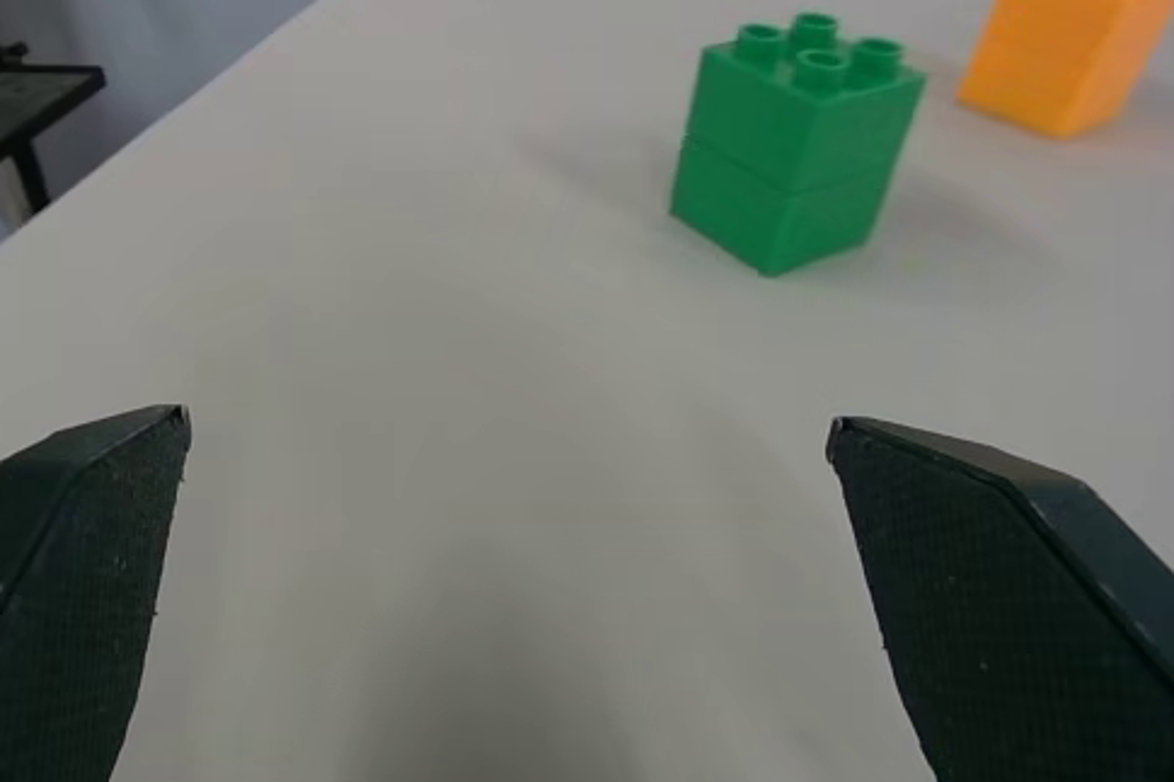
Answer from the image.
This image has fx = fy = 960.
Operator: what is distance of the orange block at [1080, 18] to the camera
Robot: The camera is 0.234 metres from the orange block at [1080, 18].
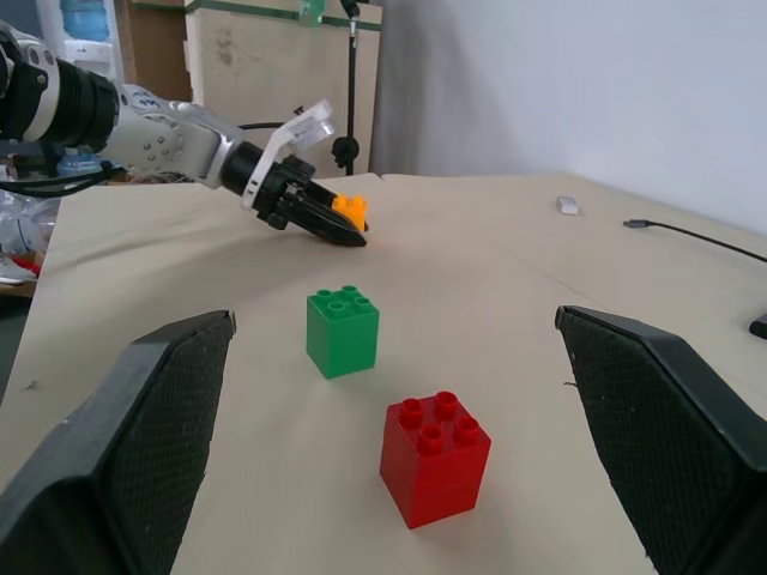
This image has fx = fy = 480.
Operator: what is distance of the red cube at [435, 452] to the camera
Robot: The camera is 0.170 metres from the red cube at [435, 452].
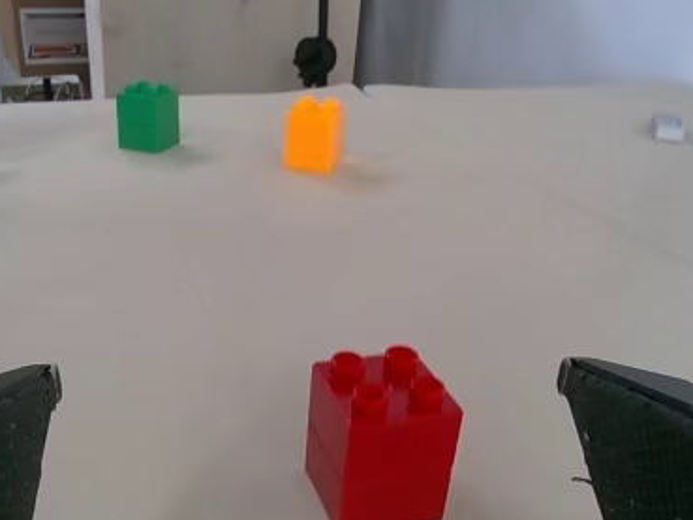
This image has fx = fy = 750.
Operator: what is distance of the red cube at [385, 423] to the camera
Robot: The camera is 0.182 metres from the red cube at [385, 423].
